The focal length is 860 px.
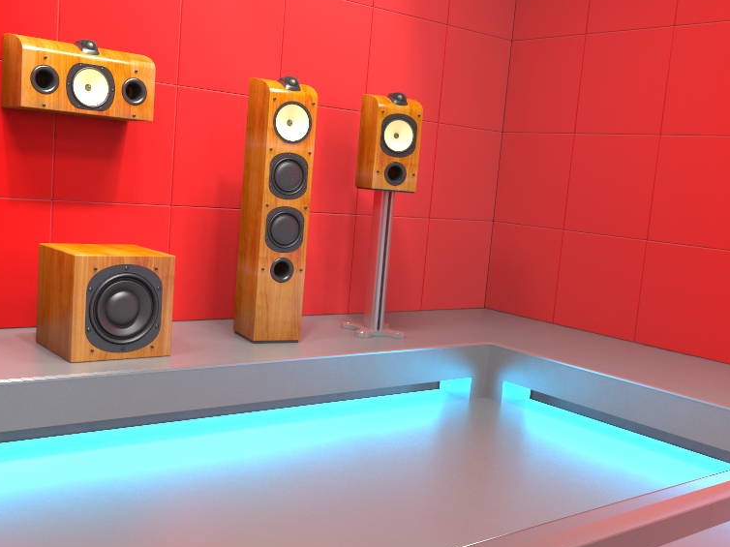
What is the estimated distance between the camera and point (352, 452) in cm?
293

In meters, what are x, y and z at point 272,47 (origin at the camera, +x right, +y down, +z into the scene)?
(-0.41, -1.00, 3.84)

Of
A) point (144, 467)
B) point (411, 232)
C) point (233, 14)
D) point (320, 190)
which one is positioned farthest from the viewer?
point (411, 232)

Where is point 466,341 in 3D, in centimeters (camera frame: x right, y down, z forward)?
(45, 30, 384)

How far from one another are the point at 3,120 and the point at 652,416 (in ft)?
8.69

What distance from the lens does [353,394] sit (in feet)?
12.0

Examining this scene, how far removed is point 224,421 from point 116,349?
500 millimetres

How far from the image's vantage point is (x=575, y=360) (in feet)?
11.8

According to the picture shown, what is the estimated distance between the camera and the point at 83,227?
3417 millimetres

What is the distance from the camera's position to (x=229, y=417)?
3.22 meters

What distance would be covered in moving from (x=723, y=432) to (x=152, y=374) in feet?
6.48

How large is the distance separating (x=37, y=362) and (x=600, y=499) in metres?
1.86

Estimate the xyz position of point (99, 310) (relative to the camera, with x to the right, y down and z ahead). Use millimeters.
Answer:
(-887, 123, 2859)

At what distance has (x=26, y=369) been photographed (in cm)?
270

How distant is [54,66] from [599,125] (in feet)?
8.60

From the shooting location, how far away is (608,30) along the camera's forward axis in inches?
169

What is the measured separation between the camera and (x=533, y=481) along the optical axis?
2796 mm

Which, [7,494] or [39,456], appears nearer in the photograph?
[7,494]

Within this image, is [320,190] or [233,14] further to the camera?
[320,190]

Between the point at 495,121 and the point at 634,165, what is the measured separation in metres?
0.90

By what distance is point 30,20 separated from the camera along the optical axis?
3.19 m

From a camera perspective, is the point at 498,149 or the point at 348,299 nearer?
the point at 348,299

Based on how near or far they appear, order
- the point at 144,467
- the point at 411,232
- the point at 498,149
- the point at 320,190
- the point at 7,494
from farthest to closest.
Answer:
the point at 498,149
the point at 411,232
the point at 320,190
the point at 144,467
the point at 7,494
